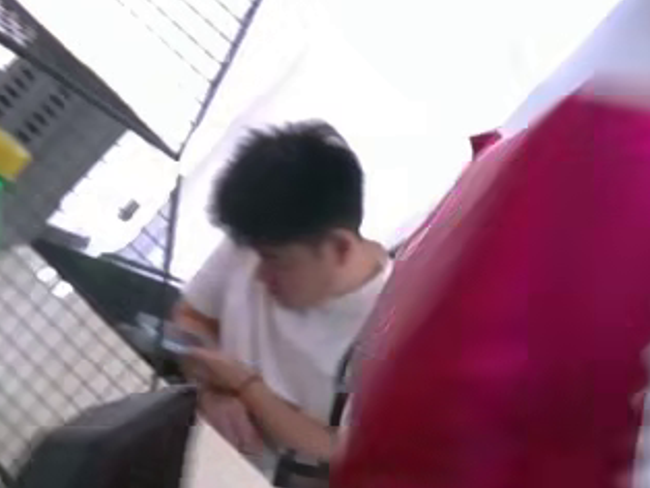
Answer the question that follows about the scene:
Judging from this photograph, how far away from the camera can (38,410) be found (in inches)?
22.79

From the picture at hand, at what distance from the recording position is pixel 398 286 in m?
0.115

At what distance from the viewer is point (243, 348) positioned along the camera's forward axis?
1.244 metres

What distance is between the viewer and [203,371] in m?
1.233

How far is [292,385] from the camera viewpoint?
1202 millimetres

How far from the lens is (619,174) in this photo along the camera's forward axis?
3.54 inches

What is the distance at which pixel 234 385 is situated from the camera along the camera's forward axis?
1.213 meters

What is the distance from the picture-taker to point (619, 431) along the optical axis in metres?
0.087

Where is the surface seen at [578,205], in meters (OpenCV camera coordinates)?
(0.028, -0.004, 0.090)

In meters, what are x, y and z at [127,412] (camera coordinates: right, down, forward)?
(-0.021, 0.018, 0.089)

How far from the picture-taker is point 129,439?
0.081 m
